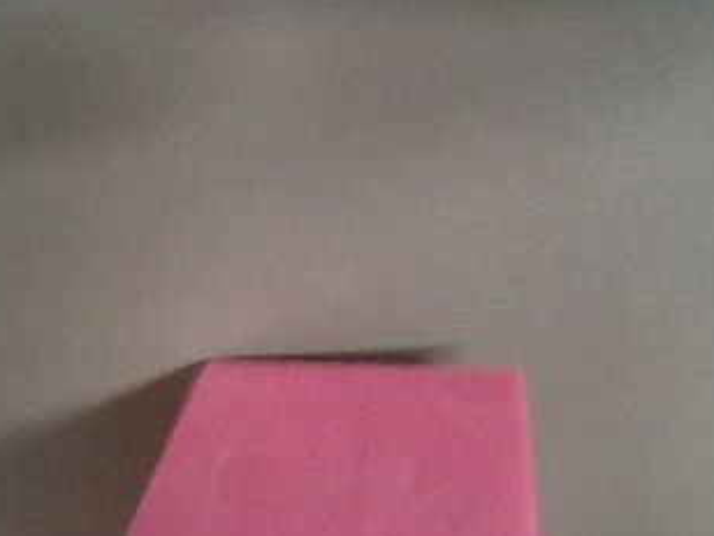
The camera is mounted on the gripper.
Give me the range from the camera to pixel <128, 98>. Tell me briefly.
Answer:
Along the camera's viewing axis, pixel <128, 98> is 151 mm out.
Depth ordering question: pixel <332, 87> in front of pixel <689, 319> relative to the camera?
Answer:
Yes
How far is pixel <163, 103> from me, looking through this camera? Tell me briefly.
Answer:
From the viewpoint of this photo, pixel <163, 103> is 153 mm away.
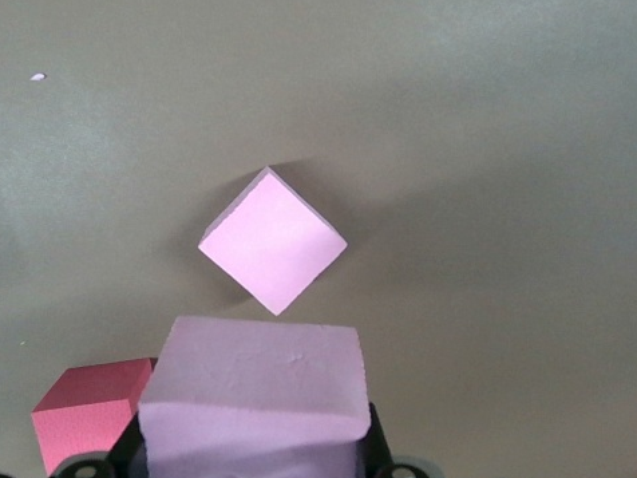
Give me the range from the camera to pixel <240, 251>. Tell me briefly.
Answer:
Along the camera's viewing axis, pixel <240, 251> is 294 mm out.
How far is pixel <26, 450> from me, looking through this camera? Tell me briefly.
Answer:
From the viewpoint of this photo, pixel <26, 450> is 367 mm away.
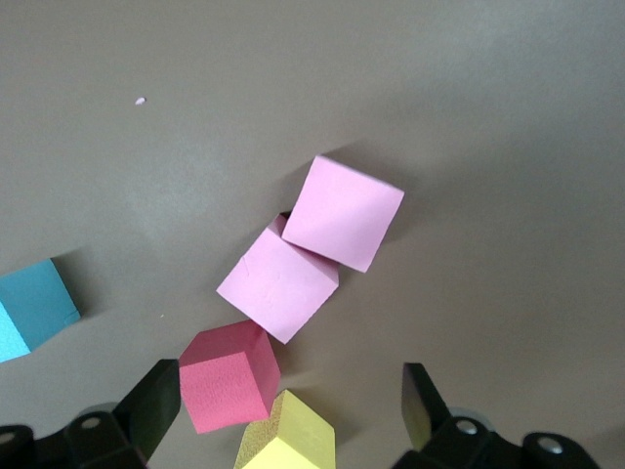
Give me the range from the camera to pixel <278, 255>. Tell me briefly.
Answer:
Along the camera's viewing axis, pixel <278, 255> is 256 mm out.
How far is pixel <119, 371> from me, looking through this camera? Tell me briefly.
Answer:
From the viewpoint of this photo, pixel <119, 371> is 351 mm away.
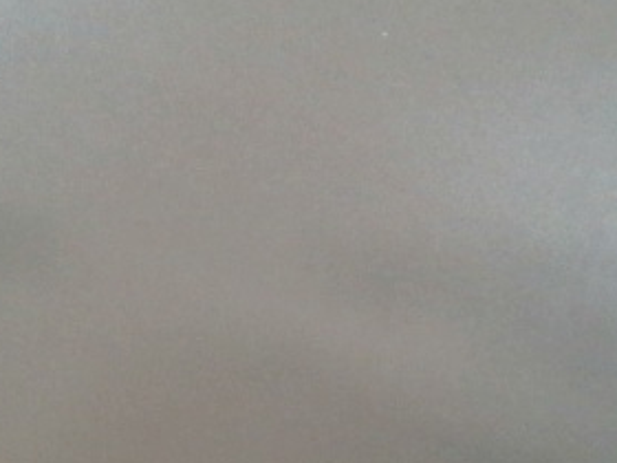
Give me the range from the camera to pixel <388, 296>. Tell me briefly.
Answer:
Along the camera's viewing axis, pixel <388, 296> is 419 mm out.
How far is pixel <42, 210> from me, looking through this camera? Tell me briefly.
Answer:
From the viewpoint of this photo, pixel <42, 210> is 401 mm away.
